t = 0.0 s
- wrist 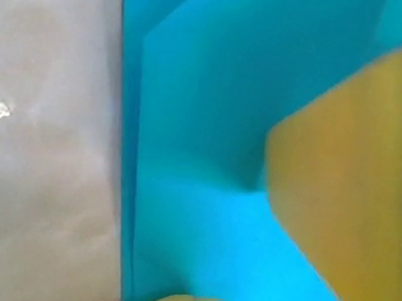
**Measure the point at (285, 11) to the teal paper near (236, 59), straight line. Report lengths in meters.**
Approx. 0.019 m

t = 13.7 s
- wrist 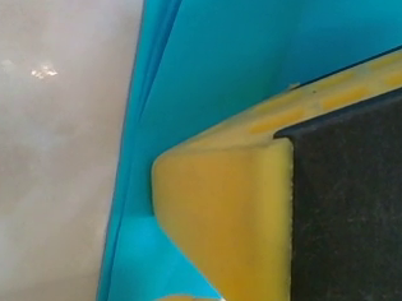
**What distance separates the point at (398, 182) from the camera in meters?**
Approx. 0.068 m

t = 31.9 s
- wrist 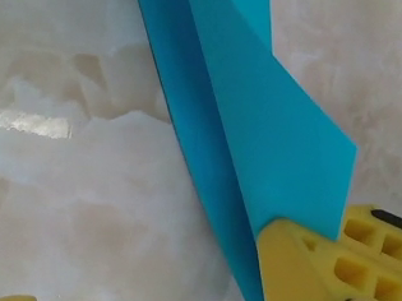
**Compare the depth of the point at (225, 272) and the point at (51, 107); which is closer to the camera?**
The point at (51, 107)

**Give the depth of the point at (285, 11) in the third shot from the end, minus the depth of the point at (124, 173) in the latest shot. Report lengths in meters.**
-0.067 m

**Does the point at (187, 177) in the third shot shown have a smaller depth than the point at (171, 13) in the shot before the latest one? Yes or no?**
No

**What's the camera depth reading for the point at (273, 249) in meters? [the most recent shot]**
Approx. 0.159 m

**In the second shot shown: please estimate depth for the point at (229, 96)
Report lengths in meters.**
Approx. 0.115 m

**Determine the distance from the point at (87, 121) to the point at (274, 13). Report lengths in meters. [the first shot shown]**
Approx. 0.050 m

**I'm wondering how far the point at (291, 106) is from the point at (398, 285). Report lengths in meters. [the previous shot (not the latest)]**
Approx. 0.036 m

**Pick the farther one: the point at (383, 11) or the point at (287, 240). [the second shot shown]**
The point at (383, 11)

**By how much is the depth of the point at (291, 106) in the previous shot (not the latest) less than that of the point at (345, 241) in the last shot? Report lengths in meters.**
0.067 m

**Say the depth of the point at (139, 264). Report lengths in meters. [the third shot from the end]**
Approx. 0.089 m

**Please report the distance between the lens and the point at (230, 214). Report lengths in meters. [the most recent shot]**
Approx. 0.213 m

